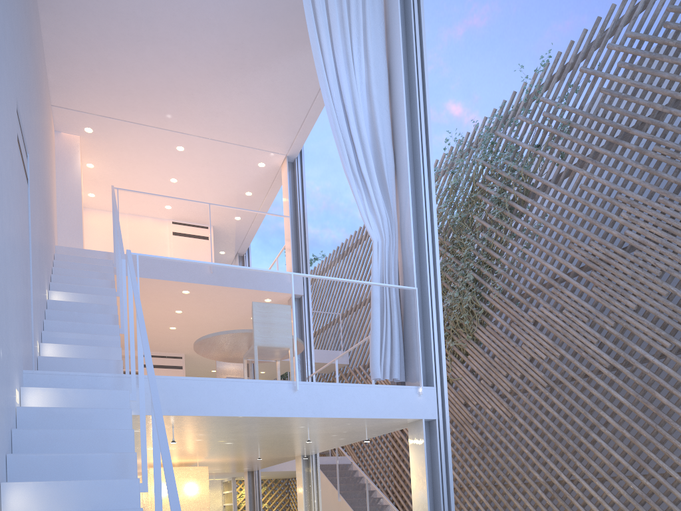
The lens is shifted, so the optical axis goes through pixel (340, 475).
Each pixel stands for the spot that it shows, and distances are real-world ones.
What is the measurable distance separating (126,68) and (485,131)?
2.98m

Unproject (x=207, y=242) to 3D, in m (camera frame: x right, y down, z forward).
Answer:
(-1.36, -2.38, 5.60)

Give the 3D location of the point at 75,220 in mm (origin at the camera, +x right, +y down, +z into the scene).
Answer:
(-2004, -1927, 4137)

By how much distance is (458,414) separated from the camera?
16.8ft

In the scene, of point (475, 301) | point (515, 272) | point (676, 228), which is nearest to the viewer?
point (676, 228)

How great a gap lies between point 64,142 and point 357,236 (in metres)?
3.49

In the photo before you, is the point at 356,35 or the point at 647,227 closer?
the point at 356,35

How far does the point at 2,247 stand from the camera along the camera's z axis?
1.69 m

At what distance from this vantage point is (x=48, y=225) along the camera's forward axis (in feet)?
10.9

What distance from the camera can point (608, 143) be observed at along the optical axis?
3.83 m

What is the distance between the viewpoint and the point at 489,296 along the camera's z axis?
15.7 ft

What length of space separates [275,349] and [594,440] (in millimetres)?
2554

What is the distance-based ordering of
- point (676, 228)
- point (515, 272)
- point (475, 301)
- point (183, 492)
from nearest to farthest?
1. point (676, 228)
2. point (183, 492)
3. point (515, 272)
4. point (475, 301)

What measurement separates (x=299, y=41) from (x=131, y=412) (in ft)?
9.61

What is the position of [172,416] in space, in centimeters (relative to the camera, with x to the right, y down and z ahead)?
(-70, -25, 229)

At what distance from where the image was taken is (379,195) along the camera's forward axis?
9.31 feet

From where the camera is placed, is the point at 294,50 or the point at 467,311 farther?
the point at 467,311

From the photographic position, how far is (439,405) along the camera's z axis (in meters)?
2.78

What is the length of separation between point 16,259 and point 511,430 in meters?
5.56

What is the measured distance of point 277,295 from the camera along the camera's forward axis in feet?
14.8

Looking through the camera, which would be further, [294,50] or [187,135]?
[187,135]

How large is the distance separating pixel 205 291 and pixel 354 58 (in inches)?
79.4

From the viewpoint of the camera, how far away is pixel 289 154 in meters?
4.54
